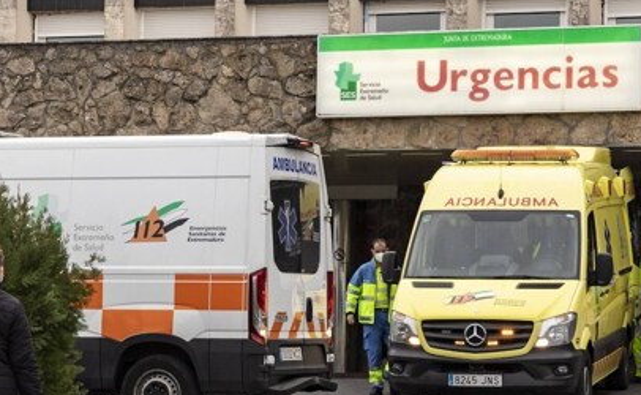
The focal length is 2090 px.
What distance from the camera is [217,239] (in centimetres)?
1868

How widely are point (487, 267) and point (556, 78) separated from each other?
534cm

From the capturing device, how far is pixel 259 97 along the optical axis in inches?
1071

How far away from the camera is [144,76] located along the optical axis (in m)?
27.6

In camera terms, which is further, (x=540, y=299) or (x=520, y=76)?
(x=520, y=76)

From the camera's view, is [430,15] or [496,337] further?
[430,15]

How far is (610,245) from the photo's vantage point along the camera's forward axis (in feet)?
76.3

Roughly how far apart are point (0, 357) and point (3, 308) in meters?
0.26

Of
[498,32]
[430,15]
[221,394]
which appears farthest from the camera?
[430,15]

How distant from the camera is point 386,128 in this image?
87.7 feet

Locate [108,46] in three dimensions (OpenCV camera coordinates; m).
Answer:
(-2.82, -2.00, 27.85)

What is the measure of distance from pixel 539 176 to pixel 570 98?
4.17 m

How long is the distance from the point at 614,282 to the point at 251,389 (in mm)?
6511

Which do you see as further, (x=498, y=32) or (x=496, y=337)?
(x=498, y=32)

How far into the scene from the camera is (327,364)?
64.8 ft

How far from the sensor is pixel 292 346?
1898 centimetres

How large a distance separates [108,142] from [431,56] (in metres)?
8.16

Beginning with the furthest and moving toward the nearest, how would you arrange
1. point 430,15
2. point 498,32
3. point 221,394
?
point 430,15 → point 498,32 → point 221,394

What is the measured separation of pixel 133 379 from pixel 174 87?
912 centimetres

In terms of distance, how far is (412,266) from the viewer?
21.8 m

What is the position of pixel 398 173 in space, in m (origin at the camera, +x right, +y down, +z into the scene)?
(1.11, -0.35, 29.76)

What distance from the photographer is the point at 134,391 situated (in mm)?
18911

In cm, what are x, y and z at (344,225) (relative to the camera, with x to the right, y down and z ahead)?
(35, 39, 2990)
